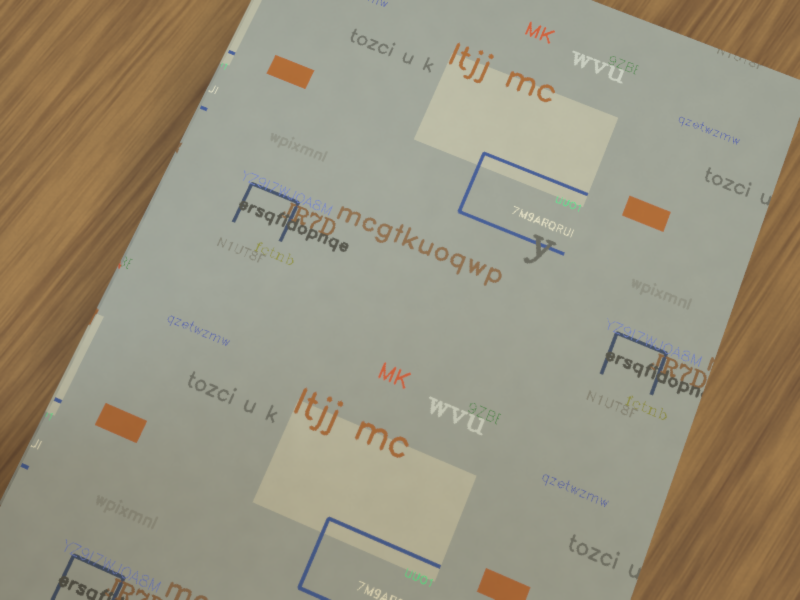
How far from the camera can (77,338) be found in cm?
22.5

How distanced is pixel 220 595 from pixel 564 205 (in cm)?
11.8

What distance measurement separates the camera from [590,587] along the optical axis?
194mm

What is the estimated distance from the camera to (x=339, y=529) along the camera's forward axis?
0.20 m

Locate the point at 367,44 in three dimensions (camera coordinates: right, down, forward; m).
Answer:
(-0.008, -0.063, 0.220)

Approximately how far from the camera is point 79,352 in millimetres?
204

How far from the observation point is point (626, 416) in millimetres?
202

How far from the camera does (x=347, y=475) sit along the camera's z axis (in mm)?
199

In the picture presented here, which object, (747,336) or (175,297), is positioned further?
(747,336)

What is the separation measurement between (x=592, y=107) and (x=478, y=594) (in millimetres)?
117

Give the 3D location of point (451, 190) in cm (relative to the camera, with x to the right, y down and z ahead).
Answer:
(1.2, -2.6, 21.3)

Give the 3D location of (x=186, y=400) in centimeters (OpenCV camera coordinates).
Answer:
(-4.8, 2.3, 20.2)

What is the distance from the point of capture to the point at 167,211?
0.21 m

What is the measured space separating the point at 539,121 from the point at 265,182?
0.222ft

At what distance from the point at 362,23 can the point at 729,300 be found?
111 mm

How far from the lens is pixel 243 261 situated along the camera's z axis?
20.9 centimetres

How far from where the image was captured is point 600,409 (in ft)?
0.66

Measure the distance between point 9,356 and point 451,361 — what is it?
0.11m

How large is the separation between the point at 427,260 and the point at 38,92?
0.384ft
